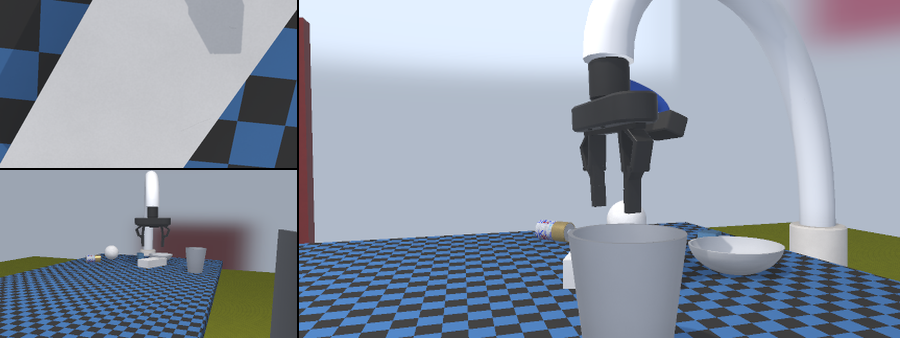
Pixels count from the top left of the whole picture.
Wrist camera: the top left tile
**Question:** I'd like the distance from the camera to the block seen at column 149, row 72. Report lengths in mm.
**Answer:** Depth: 137 millimetres.

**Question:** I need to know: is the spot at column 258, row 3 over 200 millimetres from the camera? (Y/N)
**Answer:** N.

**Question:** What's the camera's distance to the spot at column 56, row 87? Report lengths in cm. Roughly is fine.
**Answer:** 14 centimetres or so.

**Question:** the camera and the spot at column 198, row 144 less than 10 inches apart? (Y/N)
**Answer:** Y.

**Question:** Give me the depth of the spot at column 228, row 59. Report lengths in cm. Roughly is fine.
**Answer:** The spot at column 228, row 59 sits about 14 centimetres away.

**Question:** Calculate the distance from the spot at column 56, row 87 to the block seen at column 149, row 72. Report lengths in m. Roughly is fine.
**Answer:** roughly 0.03 metres

